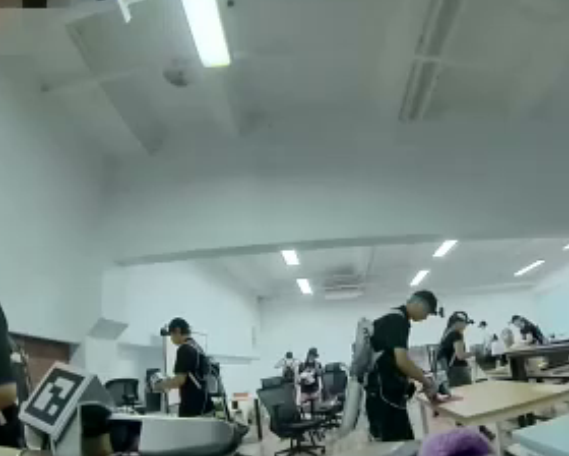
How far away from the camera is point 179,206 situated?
2964 mm

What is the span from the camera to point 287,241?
8.682 ft

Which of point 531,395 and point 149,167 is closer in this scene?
point 531,395

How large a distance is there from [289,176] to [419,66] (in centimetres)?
143.6

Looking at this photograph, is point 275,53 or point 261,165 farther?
point 261,165

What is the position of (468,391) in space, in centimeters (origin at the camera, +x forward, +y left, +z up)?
(179.2, -129.7, -123.6)

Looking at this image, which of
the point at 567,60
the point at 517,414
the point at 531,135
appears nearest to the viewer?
the point at 517,414

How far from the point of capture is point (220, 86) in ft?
8.345

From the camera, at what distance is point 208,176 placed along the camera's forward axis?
3028 millimetres

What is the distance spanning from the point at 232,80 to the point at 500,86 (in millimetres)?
2425

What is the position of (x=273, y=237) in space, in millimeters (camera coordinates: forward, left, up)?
(2687, 93, -74)

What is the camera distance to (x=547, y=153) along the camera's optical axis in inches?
97.81

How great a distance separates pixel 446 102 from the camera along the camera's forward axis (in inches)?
108.14

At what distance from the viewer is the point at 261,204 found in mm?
2821

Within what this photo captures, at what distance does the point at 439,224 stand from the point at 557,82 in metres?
1.913

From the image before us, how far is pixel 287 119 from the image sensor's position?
3114 millimetres

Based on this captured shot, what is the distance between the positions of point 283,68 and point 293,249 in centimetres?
149.8

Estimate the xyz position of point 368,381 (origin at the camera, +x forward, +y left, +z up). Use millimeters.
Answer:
(1825, -495, -1009)

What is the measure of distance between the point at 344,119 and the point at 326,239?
1.245 m

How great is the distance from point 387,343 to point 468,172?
1.889m

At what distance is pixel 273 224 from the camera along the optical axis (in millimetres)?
2728

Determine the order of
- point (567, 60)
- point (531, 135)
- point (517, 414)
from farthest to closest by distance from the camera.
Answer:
point (531, 135) → point (567, 60) → point (517, 414)

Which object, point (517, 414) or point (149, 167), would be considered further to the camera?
point (149, 167)
